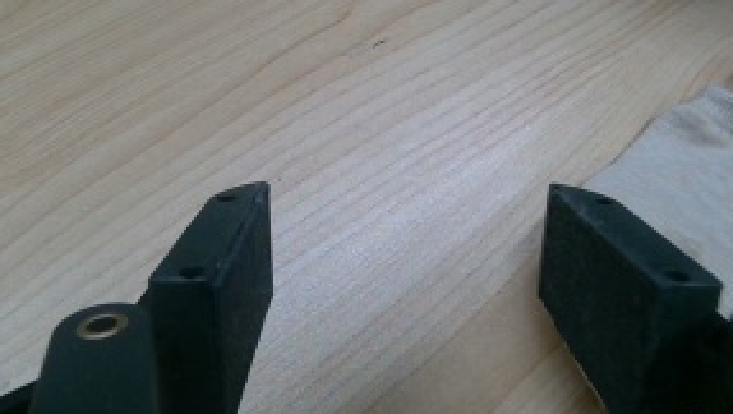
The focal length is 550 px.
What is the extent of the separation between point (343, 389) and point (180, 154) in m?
0.091

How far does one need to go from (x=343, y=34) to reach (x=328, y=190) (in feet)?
0.235

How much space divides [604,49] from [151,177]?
168 millimetres

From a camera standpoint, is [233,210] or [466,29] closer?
[233,210]

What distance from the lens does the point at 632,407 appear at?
77mm

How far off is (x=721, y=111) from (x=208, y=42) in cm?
17.9

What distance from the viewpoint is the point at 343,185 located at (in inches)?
6.78

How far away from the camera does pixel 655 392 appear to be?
0.074 meters

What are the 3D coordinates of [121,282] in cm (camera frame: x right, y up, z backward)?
(-6.9, -2.1, -15.3)

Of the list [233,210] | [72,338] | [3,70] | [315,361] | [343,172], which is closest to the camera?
[72,338]

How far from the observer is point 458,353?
0.145 metres

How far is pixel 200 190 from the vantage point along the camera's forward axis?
0.557 feet

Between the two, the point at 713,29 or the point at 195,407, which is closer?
the point at 195,407

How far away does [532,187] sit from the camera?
0.567 feet

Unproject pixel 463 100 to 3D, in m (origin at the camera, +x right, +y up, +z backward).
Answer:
(0.034, 0.037, -0.192)

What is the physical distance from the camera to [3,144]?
0.583 ft

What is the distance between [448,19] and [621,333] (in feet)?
0.537

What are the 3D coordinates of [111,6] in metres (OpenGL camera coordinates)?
(-0.102, 0.080, -0.216)

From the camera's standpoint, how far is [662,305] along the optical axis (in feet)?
0.232

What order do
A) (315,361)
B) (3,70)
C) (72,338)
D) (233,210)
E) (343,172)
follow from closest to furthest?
(72,338)
(233,210)
(315,361)
(343,172)
(3,70)

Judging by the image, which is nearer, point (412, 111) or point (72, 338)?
point (72, 338)

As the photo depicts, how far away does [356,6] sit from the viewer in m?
0.218

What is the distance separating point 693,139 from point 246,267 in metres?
0.159
